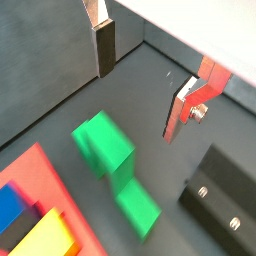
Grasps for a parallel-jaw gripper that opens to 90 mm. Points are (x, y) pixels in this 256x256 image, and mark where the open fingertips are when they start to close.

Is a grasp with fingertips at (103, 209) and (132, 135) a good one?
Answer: Yes

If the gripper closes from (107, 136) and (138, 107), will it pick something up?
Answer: No

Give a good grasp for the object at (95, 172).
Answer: [[86, 180], [129, 135]]

